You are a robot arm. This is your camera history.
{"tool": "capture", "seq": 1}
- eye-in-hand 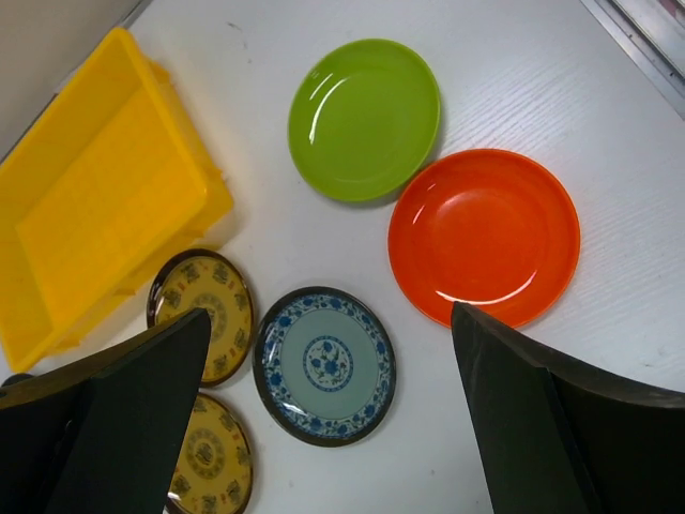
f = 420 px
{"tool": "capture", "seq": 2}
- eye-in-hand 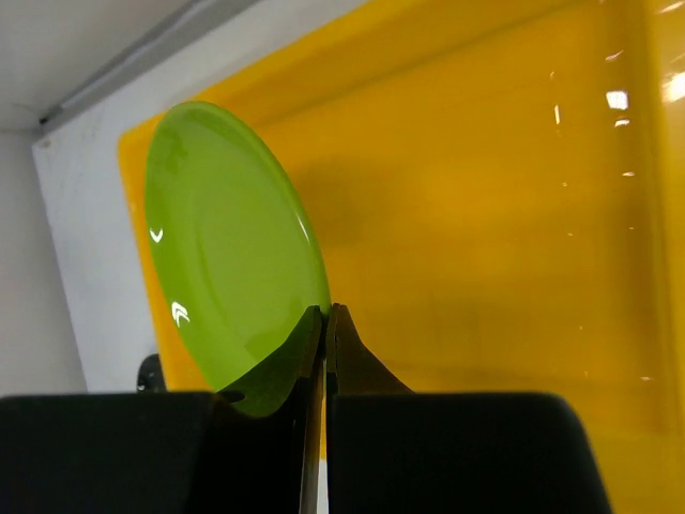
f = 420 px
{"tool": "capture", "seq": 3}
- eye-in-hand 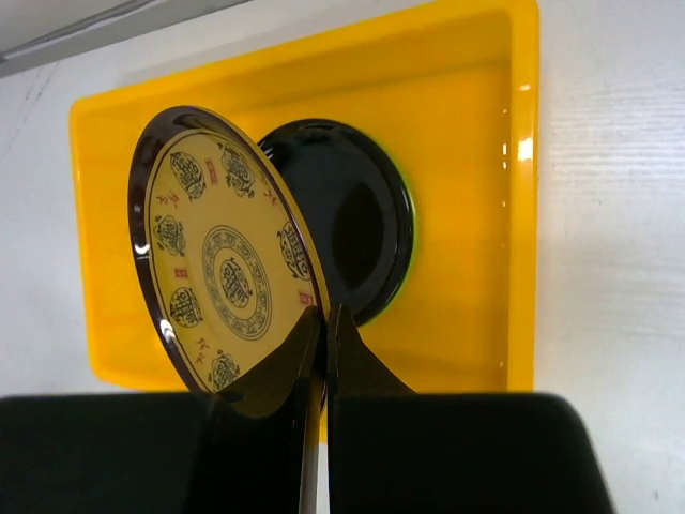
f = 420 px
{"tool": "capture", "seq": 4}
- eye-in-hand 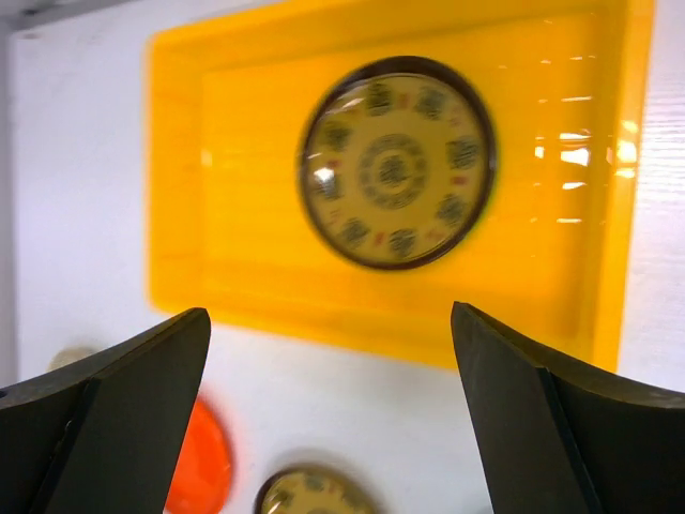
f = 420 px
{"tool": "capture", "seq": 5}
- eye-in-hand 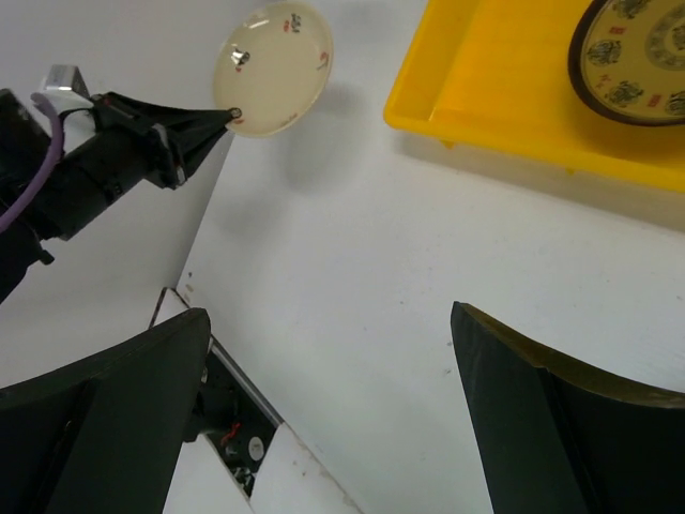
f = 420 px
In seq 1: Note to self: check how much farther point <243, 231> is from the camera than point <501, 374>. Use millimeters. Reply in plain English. About 354 millimeters further away.
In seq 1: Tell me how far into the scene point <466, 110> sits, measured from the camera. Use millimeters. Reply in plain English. Somewhere near 366 millimeters.
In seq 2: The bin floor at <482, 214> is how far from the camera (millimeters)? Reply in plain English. I'd estimate 239 millimeters.
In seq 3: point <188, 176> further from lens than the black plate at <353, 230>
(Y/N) N
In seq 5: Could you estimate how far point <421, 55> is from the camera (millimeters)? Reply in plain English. It's about 424 millimeters away.
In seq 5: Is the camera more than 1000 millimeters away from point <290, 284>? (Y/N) N
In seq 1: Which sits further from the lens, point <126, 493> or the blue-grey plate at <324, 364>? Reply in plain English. Farther: the blue-grey plate at <324, 364>
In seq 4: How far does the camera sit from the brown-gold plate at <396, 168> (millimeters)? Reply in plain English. The depth is 308 millimeters.
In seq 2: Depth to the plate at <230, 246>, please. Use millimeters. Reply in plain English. About 194 millimeters from the camera.
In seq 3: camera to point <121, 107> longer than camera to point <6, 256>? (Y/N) N
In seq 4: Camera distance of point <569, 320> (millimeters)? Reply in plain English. The camera is 276 millimeters from point <569, 320>.
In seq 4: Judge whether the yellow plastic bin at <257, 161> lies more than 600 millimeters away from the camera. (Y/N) N
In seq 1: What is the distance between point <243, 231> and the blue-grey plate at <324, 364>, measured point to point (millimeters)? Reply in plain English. It comes to 166 millimeters.
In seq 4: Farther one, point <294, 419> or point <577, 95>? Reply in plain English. The farther one is point <294, 419>.
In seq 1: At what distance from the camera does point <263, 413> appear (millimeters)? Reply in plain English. Point <263, 413> sits about 439 millimeters away.
